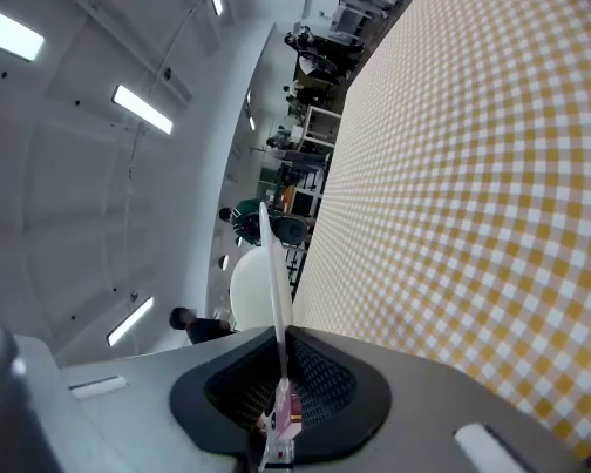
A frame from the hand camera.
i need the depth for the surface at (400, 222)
Around 25 centimeters.

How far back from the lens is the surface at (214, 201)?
Around 344 centimeters.

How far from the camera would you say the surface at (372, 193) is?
Around 37 centimeters.

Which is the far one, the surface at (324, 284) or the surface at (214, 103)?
The surface at (214, 103).

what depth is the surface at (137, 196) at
Around 255 centimeters.

